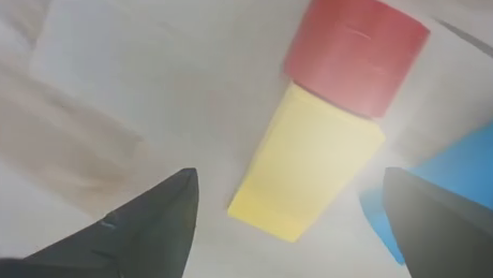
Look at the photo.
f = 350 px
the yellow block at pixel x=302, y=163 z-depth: 10.9 cm
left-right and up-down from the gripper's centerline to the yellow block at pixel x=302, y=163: 0.1 cm right, then 0.7 cm up
